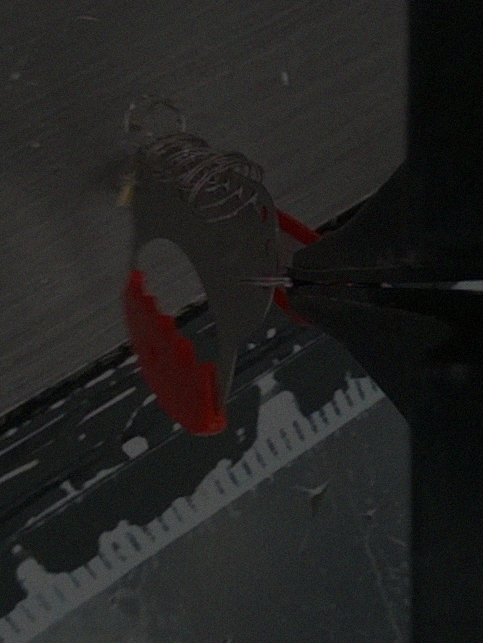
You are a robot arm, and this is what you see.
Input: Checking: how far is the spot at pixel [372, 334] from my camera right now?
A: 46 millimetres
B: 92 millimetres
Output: B
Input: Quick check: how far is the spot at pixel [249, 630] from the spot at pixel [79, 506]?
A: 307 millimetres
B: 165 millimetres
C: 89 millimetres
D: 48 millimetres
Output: B
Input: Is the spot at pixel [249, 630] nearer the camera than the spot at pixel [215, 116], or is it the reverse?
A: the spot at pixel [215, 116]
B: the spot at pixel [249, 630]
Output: A
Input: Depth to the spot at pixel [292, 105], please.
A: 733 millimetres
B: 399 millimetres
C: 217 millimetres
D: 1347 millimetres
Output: B
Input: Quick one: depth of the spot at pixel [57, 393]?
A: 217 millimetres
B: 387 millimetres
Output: B
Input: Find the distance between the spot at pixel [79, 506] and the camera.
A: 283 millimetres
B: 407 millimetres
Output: B
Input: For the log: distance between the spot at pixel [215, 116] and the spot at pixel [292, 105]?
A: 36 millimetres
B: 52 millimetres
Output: B
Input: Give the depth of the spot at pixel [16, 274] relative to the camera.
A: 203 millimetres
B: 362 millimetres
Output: B
